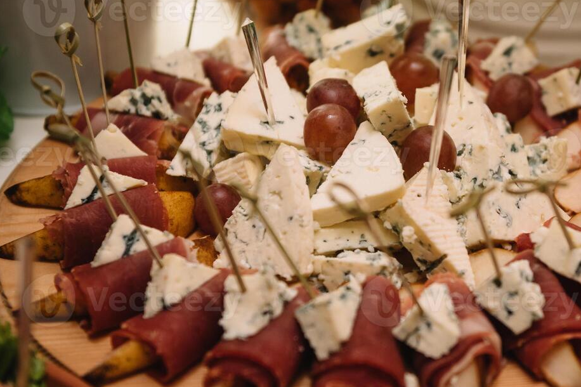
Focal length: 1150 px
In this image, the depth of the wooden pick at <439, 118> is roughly 489 millimetres.
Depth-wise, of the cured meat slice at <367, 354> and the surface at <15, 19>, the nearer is the cured meat slice at <367, 354>.
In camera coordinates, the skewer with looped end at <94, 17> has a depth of 518 millimetres.
